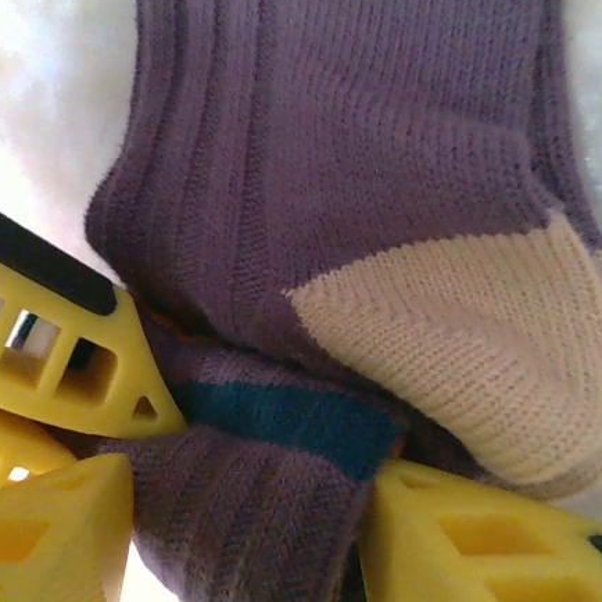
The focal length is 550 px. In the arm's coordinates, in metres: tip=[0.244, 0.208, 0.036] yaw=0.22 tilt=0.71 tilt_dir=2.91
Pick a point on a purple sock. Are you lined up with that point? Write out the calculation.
Purple sock: pixel (351, 117)
Where the gripper would land if it went straight down: (243, 481)
Error right in the image ≈ 0.009 m
Error up in the image ≈ 0.062 m
Image right, in the arm's axes = (cos(yaw), sin(yaw)) = (cos(0.22), sin(0.22)) = (0.976, 0.218)
Image up, in the arm's axes = (-sin(yaw), cos(yaw)) = (-0.218, 0.976)
Move = error right × image right + error up × image up = 0.009 × (0.976, 0.218) + 0.062 × (-0.218, 0.976) = (-0.005, 0.062) m
Target = tip + move = (0.244, 0.208) + (-0.005, 0.062) = (0.239, 0.270) m
Length of the move = √((-0.005)² + 0.062²) = 0.062 m
Lined up (within 0.02 m)? 0.062 ≥ 0.02, so no
